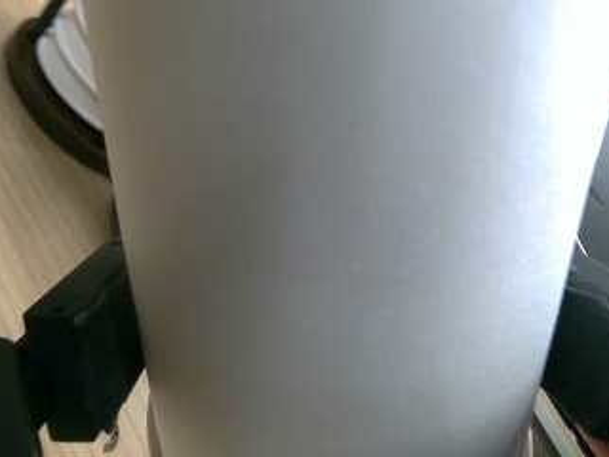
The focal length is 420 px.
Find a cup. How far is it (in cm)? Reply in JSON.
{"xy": [349, 229], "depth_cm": 4.7}
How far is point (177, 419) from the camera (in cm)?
6.9
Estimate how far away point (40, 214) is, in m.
0.178
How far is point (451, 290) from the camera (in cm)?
5.1
